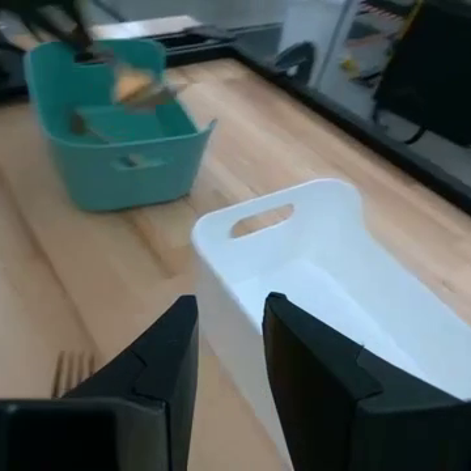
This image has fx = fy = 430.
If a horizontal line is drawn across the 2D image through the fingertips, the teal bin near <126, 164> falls above it.
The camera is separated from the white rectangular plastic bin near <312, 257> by 356 mm.
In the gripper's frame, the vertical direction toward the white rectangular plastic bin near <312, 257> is down.
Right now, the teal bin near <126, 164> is 251 mm from the gripper tips.
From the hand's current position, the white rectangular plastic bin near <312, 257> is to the right.
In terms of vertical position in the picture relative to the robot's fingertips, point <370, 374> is further down.
